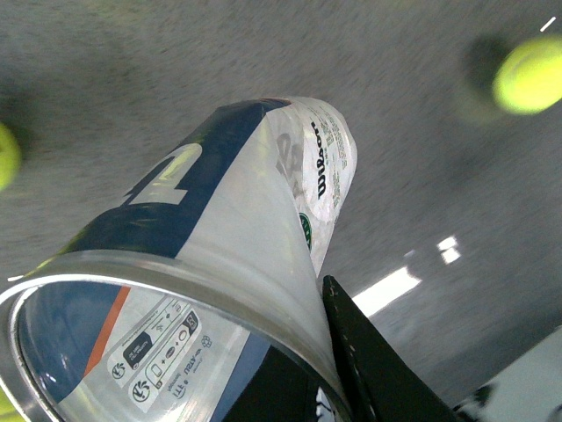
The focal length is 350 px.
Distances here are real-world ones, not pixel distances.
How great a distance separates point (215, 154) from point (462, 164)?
361 mm

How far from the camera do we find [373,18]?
349mm

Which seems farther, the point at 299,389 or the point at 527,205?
the point at 527,205

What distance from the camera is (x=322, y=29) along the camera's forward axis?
34.1 centimetres

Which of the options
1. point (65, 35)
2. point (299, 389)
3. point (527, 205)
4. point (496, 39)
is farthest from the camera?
point (527, 205)

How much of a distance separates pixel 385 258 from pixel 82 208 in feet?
0.968

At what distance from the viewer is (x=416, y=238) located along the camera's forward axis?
37.5 centimetres

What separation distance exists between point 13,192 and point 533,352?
1.893ft

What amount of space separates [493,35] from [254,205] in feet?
1.393

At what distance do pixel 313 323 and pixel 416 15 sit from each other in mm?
386

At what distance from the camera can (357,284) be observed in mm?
361

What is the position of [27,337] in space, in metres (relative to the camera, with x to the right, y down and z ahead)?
(-0.059, 0.028, 0.082)

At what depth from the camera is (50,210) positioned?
29.9 centimetres

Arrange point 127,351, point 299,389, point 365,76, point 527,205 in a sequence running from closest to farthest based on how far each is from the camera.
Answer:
point 299,389 < point 127,351 < point 365,76 < point 527,205

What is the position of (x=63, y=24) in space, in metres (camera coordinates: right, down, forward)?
(-0.184, -0.162, 0.294)

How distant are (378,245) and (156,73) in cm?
27.1

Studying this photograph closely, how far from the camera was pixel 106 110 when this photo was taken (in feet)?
0.999

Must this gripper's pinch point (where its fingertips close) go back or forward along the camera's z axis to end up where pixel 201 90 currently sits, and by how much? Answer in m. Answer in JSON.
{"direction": "forward", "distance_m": 0.220}

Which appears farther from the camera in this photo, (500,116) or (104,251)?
(500,116)

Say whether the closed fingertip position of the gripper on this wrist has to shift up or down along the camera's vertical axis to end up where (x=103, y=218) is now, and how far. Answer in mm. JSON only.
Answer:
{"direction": "up", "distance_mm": 21}

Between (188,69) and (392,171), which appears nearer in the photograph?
(188,69)

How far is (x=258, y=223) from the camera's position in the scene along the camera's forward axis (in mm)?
81

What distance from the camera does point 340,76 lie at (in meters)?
0.345

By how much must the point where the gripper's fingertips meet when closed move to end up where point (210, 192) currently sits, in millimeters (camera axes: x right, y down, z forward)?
(-25, -27, -21)

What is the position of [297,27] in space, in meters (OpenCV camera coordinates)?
(0.016, -0.181, 0.336)

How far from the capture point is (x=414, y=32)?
0.357m

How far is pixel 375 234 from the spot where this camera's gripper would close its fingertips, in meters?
0.276
